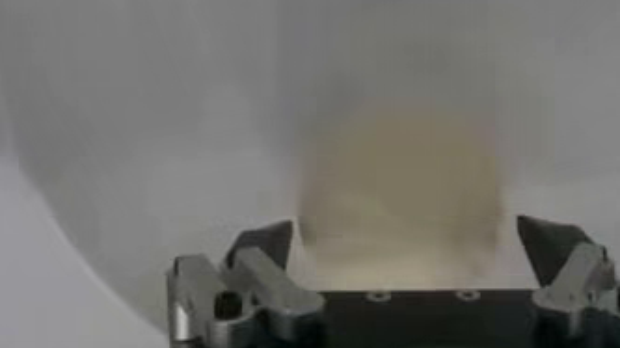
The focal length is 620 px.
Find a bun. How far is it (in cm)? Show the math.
Pixel: (399, 177)
Edge pixels: (300, 198), (503, 198)
Span in pixels = 503 - 300 = 203 px
Actual span ~ 8.4 cm
Distance = focal length * actual span / span in pixels = 620 * 8.4 / 203 = 25.7 cm
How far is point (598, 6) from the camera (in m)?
0.260
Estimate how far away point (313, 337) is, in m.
0.149
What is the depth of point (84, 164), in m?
0.216
